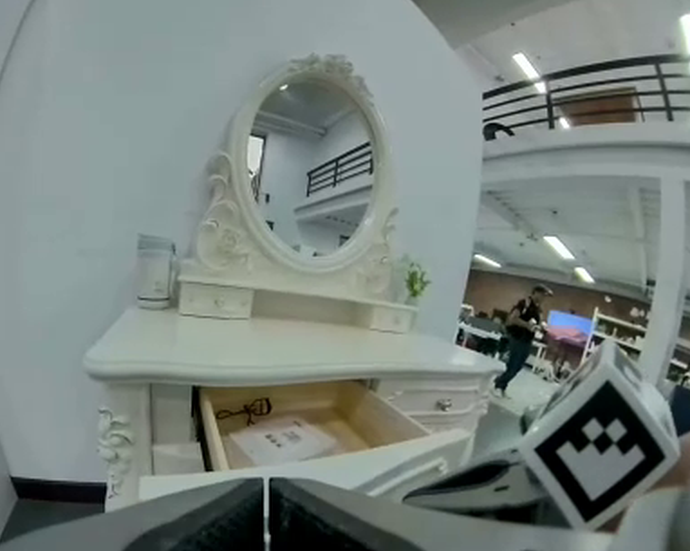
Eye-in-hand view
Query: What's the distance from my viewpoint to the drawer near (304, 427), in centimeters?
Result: 43.3 centimeters
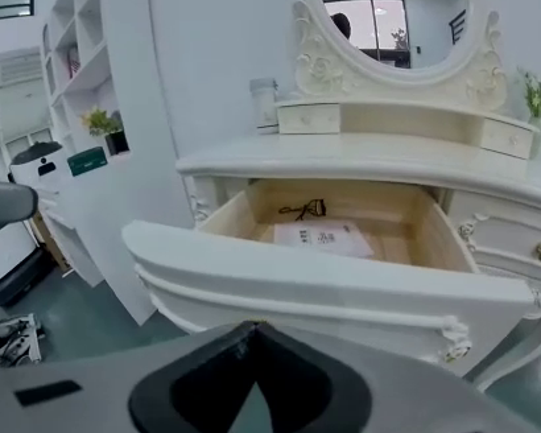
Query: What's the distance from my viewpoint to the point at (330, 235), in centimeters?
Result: 33.5 centimeters
